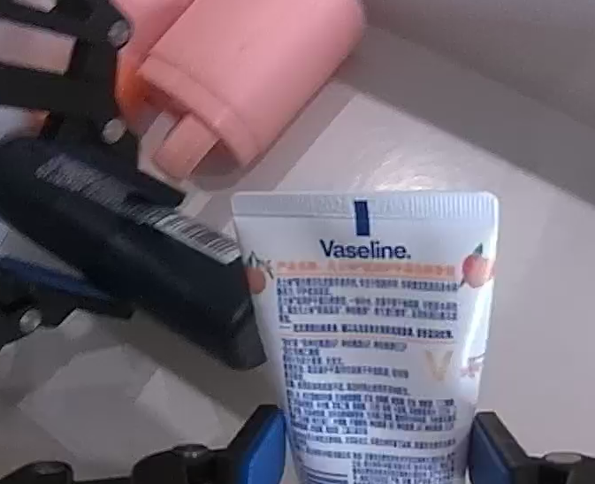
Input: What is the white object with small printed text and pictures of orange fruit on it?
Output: It is a Vaseline squeeze tube.
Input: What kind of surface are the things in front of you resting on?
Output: A smooth, whitish surface
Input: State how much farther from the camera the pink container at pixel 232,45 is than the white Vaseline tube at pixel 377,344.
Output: 92 mm.
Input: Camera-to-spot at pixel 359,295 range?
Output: 114 mm.
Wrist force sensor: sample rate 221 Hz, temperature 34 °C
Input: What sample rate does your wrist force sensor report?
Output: The wrist force sensor reports a sample rate of 221 Hz.
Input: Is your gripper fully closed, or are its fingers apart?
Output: Its fingers are apart, with a tube between them.
